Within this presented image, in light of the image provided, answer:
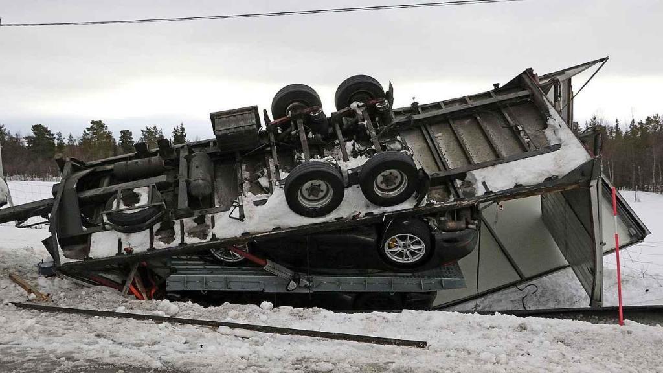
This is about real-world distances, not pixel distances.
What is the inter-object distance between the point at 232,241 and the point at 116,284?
1.88 m

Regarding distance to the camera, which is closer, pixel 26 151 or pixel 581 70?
pixel 581 70

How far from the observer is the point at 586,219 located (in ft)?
20.0

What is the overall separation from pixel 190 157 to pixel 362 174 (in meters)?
2.61

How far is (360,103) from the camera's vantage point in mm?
6504

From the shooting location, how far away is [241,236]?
540 cm

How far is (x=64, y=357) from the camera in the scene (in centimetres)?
344

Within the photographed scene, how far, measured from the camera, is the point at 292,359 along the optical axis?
11.1 ft

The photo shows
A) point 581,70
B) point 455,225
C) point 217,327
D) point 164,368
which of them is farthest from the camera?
point 581,70

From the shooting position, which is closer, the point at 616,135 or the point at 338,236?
the point at 338,236

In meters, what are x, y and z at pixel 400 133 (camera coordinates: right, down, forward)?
(1.03, -0.79, 6.61)

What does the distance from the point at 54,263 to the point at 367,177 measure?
166 inches

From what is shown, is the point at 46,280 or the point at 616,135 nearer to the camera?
the point at 46,280

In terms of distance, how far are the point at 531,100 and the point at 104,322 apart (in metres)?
6.25

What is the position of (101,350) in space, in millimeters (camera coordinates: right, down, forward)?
(-1830, 1308, 3529)

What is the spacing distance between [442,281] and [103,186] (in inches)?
195

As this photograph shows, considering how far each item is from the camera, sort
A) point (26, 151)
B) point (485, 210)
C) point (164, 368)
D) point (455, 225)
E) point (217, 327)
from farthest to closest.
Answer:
point (26, 151)
point (485, 210)
point (455, 225)
point (217, 327)
point (164, 368)

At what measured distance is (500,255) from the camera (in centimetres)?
769

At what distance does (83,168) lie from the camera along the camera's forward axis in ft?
21.2

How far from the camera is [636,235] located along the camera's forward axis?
21.8 ft

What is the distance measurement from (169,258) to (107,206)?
1028 millimetres

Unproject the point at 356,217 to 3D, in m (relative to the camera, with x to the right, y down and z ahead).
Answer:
(0.30, 0.37, 5.34)

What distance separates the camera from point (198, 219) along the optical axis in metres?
5.65
